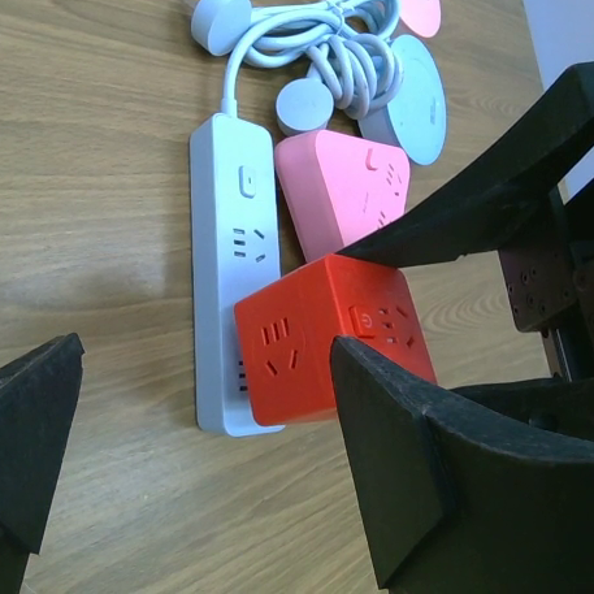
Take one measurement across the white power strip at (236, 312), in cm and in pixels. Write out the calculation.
True span ≈ 17.2 cm
Edge pixels: (232, 117), (240, 435)
Span in pixels = √((240 - 232)² + (435 - 117)²) = 318 px
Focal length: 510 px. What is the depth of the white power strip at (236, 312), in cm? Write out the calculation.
Depth = focal length × true span / span in pixels = 510 × 17.2 / 318 = 27.6 cm
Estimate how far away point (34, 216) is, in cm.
23.5
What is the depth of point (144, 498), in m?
0.245
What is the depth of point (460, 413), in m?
0.087
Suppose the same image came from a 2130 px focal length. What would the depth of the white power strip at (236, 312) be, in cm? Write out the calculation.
Depth = focal length × true span / span in pixels = 2130 × 17.2 / 318 = 115.2 cm
